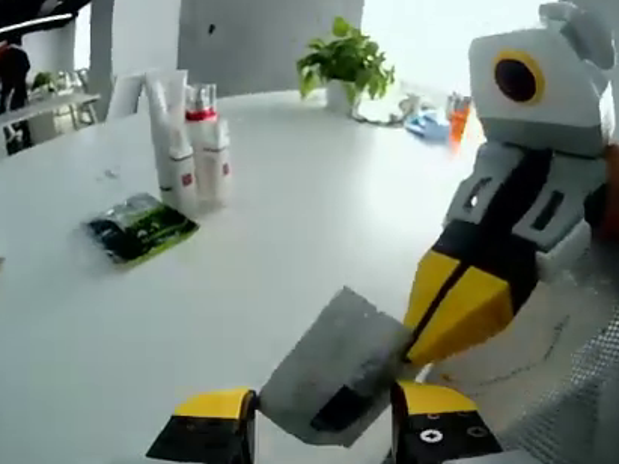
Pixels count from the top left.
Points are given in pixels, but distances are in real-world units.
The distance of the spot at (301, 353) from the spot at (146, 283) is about 232 mm.
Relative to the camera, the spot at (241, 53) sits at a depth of 2751 mm.
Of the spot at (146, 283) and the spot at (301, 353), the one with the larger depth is the spot at (146, 283).
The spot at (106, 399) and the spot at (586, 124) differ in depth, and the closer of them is the spot at (586, 124).
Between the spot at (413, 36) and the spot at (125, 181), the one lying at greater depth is the spot at (413, 36).
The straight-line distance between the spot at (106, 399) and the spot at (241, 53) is 3232 mm.
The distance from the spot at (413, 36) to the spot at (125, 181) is 2440 mm.
